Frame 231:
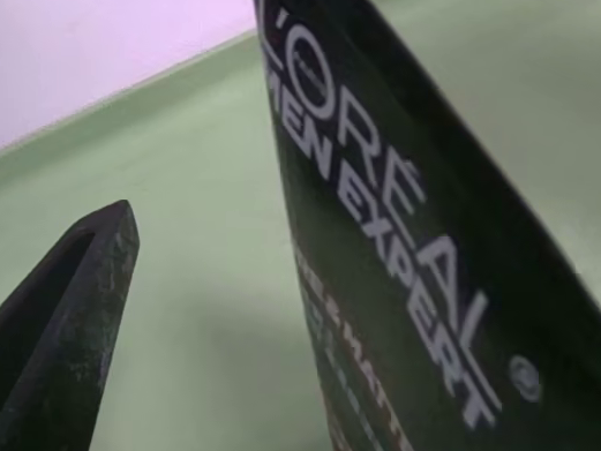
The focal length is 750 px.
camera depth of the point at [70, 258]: 0.11 m
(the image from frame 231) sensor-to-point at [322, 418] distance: 0.18 m
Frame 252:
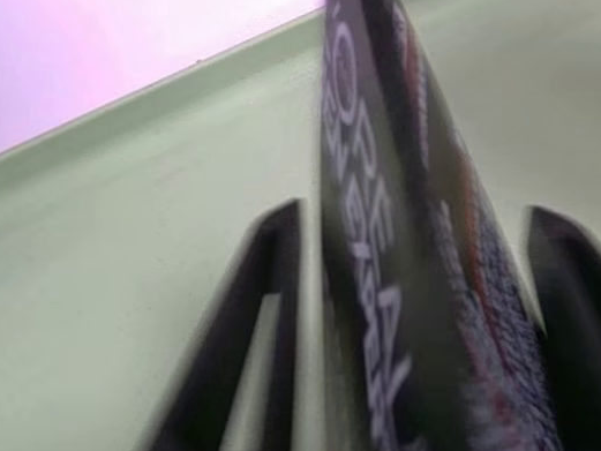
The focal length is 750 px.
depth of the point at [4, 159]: 0.24 m
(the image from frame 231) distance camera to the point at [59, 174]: 0.25 m
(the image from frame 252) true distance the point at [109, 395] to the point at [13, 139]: 0.11 m
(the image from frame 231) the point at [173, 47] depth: 0.27 m
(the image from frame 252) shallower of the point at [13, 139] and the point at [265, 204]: the point at [265, 204]
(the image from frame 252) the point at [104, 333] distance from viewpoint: 0.21 m
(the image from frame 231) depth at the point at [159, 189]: 0.23 m
